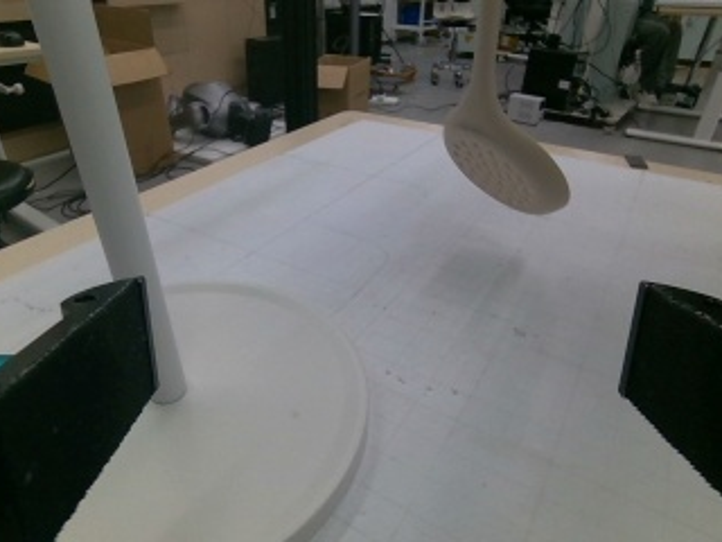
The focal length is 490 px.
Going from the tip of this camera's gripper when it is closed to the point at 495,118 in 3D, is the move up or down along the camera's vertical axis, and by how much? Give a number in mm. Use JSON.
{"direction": "up", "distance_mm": 109}

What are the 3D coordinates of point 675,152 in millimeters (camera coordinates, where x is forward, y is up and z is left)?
(2799, 661, -1754)

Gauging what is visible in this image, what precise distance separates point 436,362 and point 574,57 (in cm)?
338.7

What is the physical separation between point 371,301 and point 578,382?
0.465 ft

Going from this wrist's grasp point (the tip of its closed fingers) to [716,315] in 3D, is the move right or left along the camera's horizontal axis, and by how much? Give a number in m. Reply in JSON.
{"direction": "right", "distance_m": 0.049}

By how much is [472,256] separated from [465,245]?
2.1cm

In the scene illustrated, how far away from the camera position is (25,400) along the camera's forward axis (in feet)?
0.192

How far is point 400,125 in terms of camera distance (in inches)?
30.78

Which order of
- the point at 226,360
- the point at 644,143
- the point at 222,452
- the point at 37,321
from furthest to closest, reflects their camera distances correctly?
the point at 644,143 > the point at 37,321 > the point at 226,360 > the point at 222,452

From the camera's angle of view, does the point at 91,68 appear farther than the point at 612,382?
No

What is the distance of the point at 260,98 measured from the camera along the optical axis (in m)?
3.104

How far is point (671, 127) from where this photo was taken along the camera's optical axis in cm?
319.4

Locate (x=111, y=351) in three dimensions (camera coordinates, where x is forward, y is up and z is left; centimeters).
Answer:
(7.8, -1.3, 4.1)

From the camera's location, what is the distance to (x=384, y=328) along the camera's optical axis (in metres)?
0.326

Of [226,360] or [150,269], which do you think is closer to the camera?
[150,269]

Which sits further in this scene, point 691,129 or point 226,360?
point 691,129

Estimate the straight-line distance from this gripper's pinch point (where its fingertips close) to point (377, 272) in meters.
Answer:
0.275

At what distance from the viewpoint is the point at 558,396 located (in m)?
0.280

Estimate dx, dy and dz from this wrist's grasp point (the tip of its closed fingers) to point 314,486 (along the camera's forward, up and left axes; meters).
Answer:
(0.098, -0.086, 0.025)

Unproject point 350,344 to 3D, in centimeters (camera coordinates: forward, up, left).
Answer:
(29.2, -4.4, 0.6)

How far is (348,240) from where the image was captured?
1.417 feet

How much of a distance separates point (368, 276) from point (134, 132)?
86.97 inches

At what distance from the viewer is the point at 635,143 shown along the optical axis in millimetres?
2963

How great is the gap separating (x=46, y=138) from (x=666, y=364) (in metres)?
2.738

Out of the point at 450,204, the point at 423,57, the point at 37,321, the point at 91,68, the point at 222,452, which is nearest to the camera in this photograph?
the point at 91,68

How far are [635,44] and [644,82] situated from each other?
0.291 m

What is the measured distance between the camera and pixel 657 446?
0.831ft
